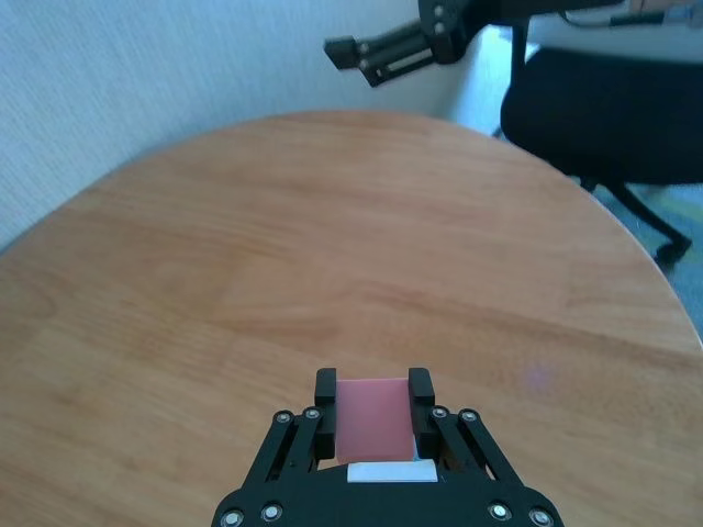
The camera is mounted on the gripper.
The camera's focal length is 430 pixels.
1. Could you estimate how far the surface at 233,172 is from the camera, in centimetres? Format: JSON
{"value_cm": 45.8}
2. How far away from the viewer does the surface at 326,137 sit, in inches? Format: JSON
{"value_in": 18.7}
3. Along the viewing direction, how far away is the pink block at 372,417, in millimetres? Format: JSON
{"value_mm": 162}
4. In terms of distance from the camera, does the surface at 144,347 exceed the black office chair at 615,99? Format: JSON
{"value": false}
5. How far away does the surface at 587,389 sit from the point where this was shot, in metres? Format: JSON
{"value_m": 0.270}
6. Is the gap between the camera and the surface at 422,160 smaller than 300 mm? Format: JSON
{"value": false}
